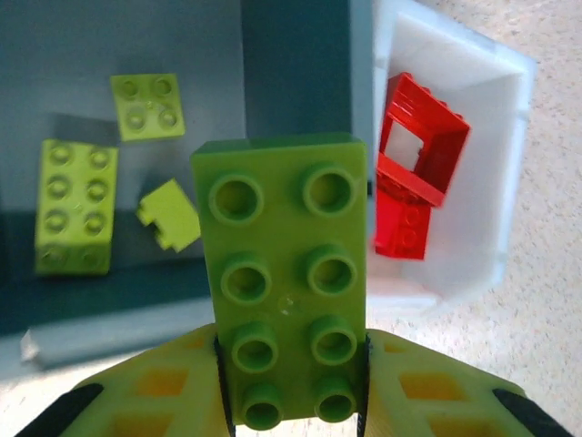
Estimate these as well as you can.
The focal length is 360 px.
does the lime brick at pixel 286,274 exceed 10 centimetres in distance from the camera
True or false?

False

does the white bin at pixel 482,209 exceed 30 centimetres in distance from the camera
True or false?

False

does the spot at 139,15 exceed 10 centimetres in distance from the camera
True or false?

True

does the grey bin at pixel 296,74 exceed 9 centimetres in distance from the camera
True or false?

True

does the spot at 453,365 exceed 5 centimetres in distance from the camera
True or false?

True

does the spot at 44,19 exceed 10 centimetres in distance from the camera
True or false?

True

